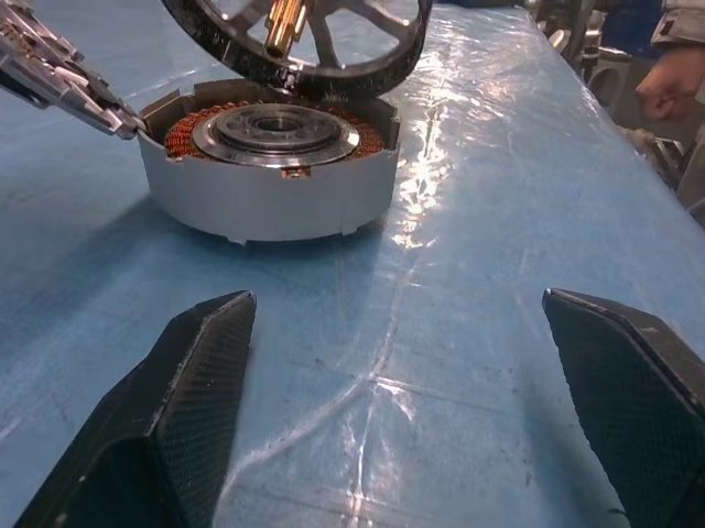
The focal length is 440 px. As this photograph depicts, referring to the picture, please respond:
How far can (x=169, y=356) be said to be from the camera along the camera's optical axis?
6.8 cm

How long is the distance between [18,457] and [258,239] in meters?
0.075

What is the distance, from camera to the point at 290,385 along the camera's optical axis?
0.333 feet

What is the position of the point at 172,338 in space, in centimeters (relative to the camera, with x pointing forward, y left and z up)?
(7.3, 3.1, -1.2)

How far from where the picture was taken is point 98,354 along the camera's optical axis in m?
0.102

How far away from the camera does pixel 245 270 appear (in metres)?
0.131

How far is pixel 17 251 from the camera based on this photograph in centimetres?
12.8

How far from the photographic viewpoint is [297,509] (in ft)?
0.263

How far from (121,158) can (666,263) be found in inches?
8.59

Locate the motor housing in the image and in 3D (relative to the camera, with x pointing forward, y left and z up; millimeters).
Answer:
[271, 169], at (118, 23, 27)

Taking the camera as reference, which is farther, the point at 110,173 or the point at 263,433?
the point at 110,173

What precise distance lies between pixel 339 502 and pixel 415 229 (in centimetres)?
10.1

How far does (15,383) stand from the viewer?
95mm

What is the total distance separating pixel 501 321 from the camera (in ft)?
0.410

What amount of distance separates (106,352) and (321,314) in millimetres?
54

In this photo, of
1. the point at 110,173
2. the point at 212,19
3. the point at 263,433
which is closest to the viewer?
the point at 263,433

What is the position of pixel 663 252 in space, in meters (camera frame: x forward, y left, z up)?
(0.163, -0.117, 0.006)

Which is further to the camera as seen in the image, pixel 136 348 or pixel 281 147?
pixel 281 147
